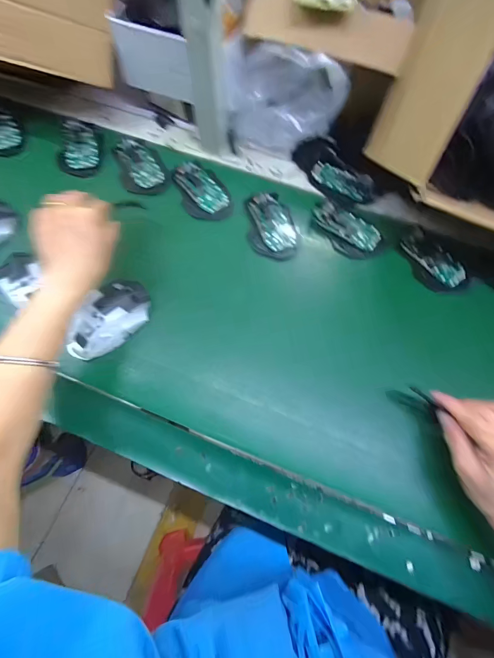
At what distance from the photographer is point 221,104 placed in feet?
1.563

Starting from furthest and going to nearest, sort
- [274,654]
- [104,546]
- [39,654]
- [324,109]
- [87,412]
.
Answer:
[104,546] → [324,109] → [87,412] → [274,654] → [39,654]

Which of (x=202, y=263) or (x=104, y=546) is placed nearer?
(x=202, y=263)

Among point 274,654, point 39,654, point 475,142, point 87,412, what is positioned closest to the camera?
point 39,654

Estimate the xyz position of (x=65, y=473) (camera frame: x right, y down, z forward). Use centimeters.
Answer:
(-53.4, 42.4, 95.4)

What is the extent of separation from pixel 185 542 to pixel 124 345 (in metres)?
0.731

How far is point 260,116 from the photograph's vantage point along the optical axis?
51.9 centimetres

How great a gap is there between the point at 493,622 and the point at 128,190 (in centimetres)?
67.6

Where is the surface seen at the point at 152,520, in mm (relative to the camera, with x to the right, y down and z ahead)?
(-299, 607, 1026)

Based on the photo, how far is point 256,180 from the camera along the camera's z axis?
0.525 metres

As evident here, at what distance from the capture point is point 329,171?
52.3 centimetres

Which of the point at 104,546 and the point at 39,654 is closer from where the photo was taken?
the point at 39,654

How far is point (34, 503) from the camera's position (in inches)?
35.20

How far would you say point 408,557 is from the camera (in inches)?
13.10

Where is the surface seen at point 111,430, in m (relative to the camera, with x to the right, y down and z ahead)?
(-0.155, 0.116, 0.371)

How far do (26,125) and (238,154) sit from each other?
1.190 ft

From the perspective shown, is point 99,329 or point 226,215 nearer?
point 99,329

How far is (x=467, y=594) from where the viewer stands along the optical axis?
0.319 meters

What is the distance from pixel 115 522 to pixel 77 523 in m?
0.105

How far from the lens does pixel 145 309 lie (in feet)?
1.394

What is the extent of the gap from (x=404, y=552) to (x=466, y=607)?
2.65 inches

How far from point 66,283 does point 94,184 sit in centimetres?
23.8

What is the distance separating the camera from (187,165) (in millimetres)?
497
